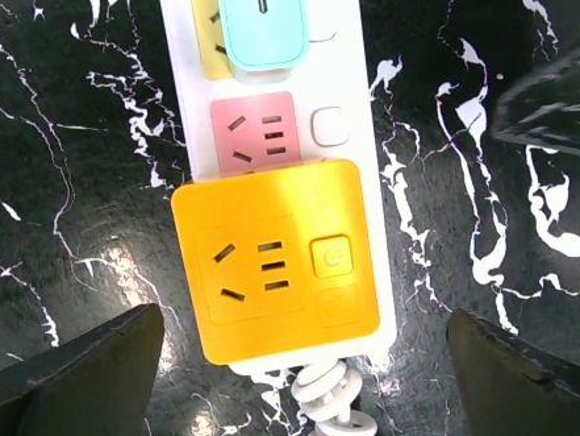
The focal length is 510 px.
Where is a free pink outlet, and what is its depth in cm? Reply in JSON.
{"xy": [257, 133], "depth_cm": 21.1}
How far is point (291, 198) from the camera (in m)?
0.159
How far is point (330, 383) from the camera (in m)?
0.237
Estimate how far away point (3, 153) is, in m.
0.229
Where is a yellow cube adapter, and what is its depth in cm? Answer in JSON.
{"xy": [279, 261], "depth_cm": 16.2}
